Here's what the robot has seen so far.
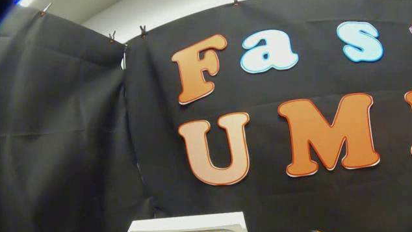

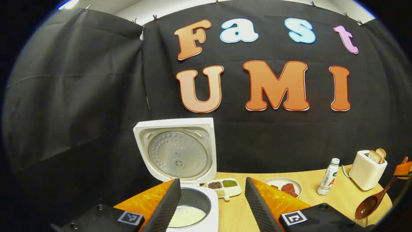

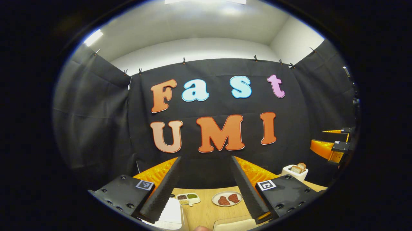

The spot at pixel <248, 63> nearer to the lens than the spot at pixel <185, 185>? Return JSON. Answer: {"answer": false}
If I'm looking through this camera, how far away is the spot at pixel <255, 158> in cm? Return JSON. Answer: {"answer_cm": 67.2}
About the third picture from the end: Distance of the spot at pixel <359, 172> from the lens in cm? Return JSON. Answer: {"answer_cm": 55.8}
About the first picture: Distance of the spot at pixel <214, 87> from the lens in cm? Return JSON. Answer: {"answer_cm": 89.2}
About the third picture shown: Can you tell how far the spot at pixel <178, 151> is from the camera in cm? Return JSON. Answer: {"answer_cm": 78.7}
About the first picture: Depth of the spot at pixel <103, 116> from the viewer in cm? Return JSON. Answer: {"answer_cm": 93.3}
